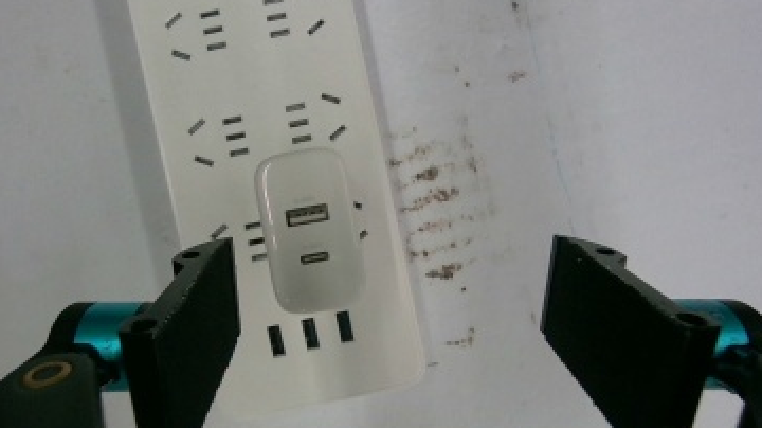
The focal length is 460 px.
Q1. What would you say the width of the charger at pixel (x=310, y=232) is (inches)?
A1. roughly 1.4 in

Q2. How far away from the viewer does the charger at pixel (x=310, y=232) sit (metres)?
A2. It's about 0.183 m away.

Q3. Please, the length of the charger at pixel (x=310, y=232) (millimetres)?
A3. About 64 mm.

